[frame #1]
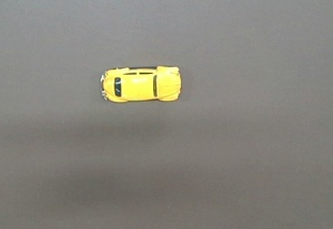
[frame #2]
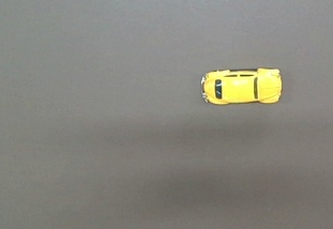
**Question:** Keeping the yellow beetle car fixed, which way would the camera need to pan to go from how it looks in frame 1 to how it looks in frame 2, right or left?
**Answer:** left

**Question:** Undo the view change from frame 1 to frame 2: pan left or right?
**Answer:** right

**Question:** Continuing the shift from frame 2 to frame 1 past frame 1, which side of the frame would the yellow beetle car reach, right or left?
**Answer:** left

